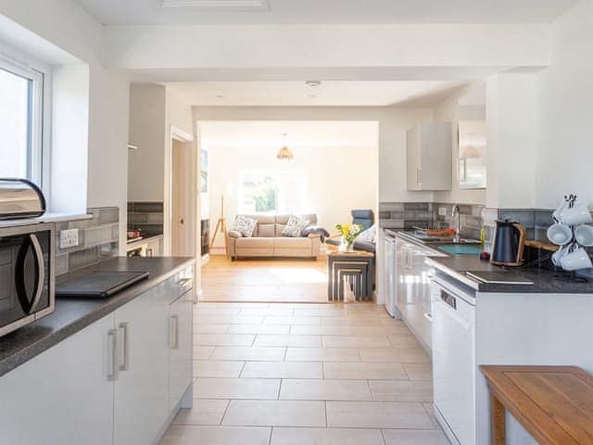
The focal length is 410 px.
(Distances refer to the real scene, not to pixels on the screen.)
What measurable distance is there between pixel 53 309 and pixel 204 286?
15.0 ft

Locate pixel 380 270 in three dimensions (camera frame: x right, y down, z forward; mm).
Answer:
(999, 569, 4859)

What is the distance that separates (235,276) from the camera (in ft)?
21.4

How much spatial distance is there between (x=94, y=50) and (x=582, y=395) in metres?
3.00

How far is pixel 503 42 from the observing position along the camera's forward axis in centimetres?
253

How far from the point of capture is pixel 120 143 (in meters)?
2.76

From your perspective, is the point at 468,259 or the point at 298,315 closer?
the point at 468,259

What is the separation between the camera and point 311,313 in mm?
4434

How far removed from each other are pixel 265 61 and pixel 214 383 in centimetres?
214

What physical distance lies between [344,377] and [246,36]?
93.1 inches

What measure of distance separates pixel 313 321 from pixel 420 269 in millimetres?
1336

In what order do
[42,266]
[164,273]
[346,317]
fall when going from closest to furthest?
[42,266] → [164,273] → [346,317]

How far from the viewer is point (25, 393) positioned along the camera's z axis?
3.43 ft

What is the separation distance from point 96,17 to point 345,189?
7184 mm

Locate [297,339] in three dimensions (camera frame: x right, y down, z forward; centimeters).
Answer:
(1, 104, 362)

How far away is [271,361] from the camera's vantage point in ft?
10.3

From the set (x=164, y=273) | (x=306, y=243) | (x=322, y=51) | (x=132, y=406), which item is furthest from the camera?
(x=306, y=243)

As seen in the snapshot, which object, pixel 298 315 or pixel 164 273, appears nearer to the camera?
pixel 164 273

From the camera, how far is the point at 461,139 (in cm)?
381

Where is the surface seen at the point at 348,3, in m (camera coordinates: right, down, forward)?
(0.29, -1.22, 2.26)

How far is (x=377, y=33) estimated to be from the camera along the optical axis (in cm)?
254

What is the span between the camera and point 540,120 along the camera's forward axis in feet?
8.66
